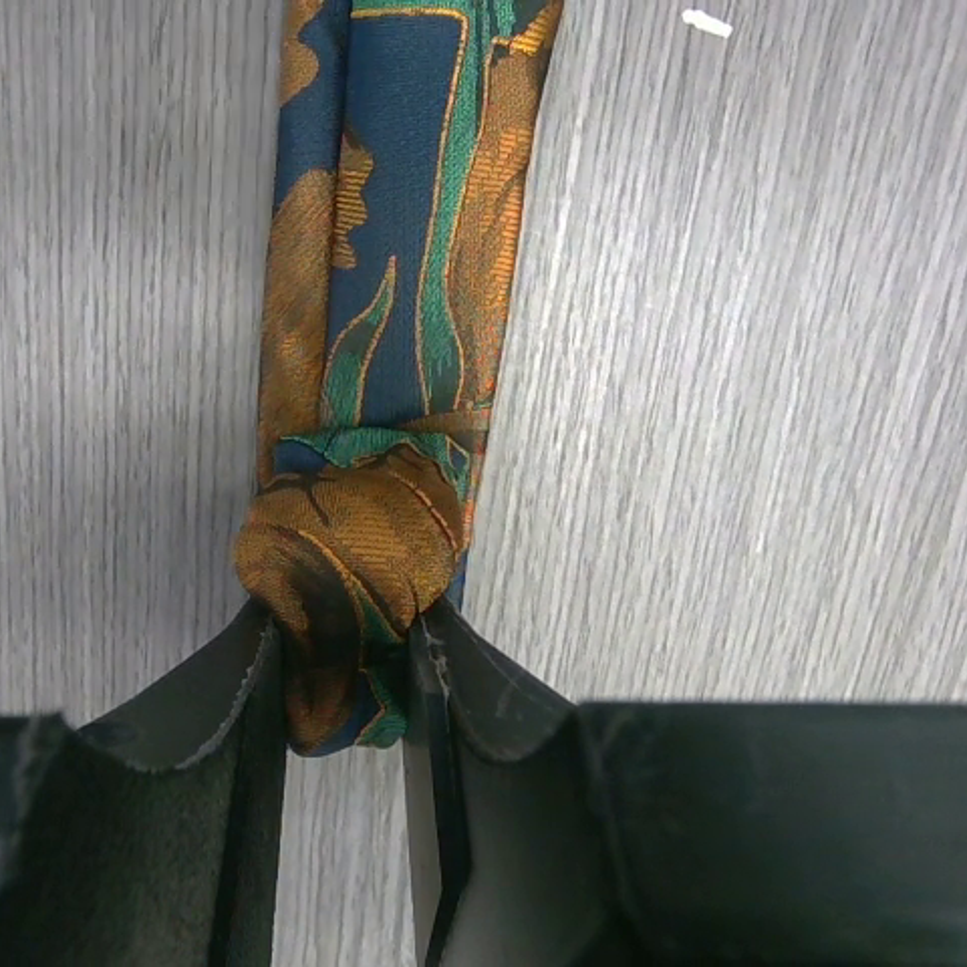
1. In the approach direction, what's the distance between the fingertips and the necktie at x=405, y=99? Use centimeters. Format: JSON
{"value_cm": 4.2}
